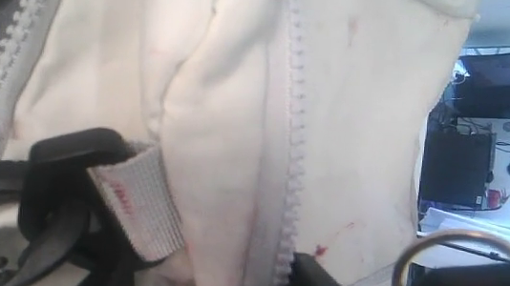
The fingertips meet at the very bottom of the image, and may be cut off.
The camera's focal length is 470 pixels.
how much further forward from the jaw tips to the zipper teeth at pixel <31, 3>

approximately 0.8 cm

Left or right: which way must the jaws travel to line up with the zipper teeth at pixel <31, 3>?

left

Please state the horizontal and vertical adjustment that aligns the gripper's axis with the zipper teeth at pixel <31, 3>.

left: 4.0 cm, then up: 6.7 cm

